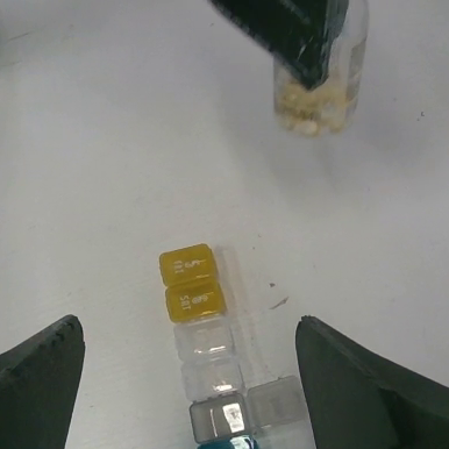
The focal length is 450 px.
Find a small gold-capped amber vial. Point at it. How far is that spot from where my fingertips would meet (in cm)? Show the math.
Where the fingertips would meet: pixel (190, 326), depth ≈ 14.9 cm
Small gold-capped amber vial: pixel (186, 264), depth ≈ 34.9 cm
Forward = object depth - fingertip depth = 34.9 - 14.9 = 20.0 cm
Right of the fingertips ≈ -0.5 cm
Down from the fingertips ≈ -2.4 cm
Total distance = sqrt(forward^2 + right^2 + down^2) = sqrt(20.0^2 + (-0.5)^2 + (-2.4)^2) = 20.1 cm
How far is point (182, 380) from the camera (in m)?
0.324
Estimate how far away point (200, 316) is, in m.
0.333
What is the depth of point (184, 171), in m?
0.412
